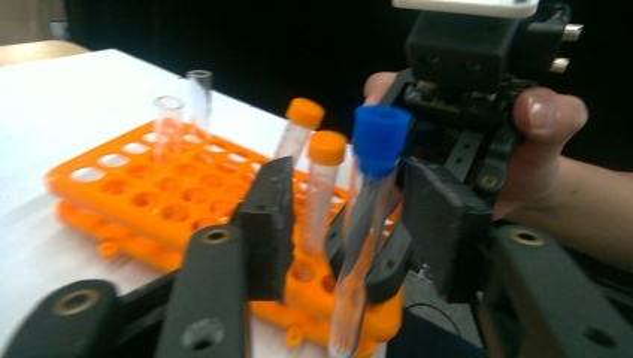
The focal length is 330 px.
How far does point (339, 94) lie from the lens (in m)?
1.05

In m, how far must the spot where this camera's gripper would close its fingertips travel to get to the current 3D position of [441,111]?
0.09

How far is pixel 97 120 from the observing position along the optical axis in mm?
349

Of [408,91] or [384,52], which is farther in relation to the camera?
[384,52]

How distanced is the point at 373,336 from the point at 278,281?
0.13 metres

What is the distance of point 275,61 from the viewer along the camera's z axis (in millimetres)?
1086

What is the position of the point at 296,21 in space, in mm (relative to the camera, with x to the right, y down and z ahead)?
(-61, -489, 1003)

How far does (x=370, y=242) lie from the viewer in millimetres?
136

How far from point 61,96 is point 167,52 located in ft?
3.28

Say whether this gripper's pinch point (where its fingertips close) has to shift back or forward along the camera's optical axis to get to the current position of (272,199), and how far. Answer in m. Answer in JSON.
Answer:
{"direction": "back", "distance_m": 0.029}

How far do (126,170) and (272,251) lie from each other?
197 millimetres

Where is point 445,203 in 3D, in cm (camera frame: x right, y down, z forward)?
(3.3, 0.6, 8.3)

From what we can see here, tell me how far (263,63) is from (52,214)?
0.96 m

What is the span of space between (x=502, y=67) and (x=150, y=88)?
0.43 m

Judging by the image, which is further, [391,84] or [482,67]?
[391,84]

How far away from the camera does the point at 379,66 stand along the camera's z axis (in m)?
0.97

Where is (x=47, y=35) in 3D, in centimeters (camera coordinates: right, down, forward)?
(-121.9, -65.3, 145.8)

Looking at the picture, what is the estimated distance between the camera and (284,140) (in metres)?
0.21

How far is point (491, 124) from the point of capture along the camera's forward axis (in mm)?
157

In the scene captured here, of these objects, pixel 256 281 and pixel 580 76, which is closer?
pixel 256 281

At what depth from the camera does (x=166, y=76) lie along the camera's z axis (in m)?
0.48

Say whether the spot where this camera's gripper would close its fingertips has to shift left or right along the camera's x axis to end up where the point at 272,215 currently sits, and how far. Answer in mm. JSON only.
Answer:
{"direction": "left", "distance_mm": 20}

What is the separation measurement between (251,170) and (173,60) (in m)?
1.18

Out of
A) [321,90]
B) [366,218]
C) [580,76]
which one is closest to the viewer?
[366,218]

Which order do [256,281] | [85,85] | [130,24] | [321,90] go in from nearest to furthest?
[256,281], [85,85], [321,90], [130,24]

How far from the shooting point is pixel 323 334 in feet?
0.66

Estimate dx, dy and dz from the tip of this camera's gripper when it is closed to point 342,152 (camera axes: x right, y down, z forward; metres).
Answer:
(0.004, -0.016, 0.060)
